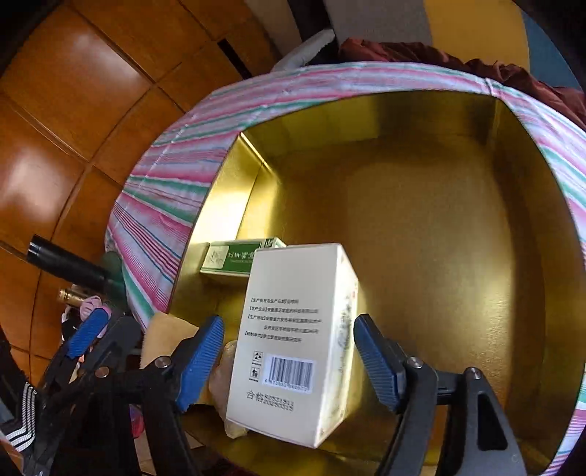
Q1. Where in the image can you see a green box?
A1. <234, 262>

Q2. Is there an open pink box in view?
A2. Nope

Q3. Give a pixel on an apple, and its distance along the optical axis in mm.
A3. Not in this picture

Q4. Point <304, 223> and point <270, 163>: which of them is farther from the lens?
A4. Point <270, 163>

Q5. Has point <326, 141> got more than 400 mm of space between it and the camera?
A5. Nope

